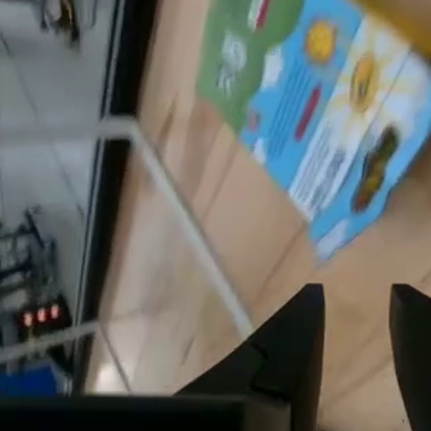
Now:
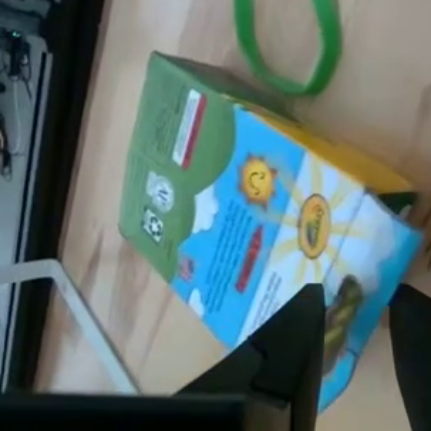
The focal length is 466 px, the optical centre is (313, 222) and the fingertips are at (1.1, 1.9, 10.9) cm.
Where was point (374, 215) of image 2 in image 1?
[415, 74]
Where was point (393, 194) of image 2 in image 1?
out of view
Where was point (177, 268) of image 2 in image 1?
[245, 120]
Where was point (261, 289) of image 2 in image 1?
[315, 138]
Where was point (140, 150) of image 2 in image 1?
[218, 12]
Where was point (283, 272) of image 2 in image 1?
[335, 123]
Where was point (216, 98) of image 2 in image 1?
out of view
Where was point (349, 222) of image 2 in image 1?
[394, 80]
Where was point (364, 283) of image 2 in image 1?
[398, 130]
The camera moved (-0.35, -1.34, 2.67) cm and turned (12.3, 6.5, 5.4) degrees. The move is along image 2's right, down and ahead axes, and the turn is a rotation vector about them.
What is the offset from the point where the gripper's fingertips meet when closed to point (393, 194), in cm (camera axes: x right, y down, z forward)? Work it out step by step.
Same point in image 1: out of view, so can't triangulate
Depth ~ 11.3 cm
Right of the camera = (x - centre x) * depth / focal length = (393 - 313) * 11.3 / 466 = 1.9 cm
Down from the camera = (y - centre y) * depth / focal length = (194 - 222) * 11.3 / 466 = -0.7 cm
Offset = (right, down, depth) - fingertips = (1.9, -0.7, 11.3) - (1.1, 1.9, 10.9) = (0.8, -2.6, 0.4) cm
Is that point where the fingertips would close? no
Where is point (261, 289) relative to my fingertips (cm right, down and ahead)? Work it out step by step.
Same point in image 1: (315, 138)
Lens distortion: small
With the camera's turn undone = (315, 138) rotated by (-12.3, -6.5, -5.4) degrees = (259, 241)
Shift in y = 241 - 289 = -48 px
Pixels from centre = 241 - 222 = 19 px
Depth = (focal length * move down - pixels from centre * move ahead) / shift = (466 * (-1.34) - 19 * 2.67) / (-48) = (-624.44 - 50.73) / (-48) = -675.17 / (-48) = 14.1 cm
Right of the camera = (x - centre x) * depth / focal length = (261 - 313) * 14.1 / 466 = -1.6 cm
Down from the camera = (y - centre y) * depth / focal length = (289 - 222) * 14.1 / 466 = 2.0 cm
Offset = (right, down, depth) - fingertips = (-1.6, 2.0, 14.1) - (1.1, 1.9, 10.9) = (-2.7, 0.1, 3.2) cm
Is that point where the fingertips would close? no
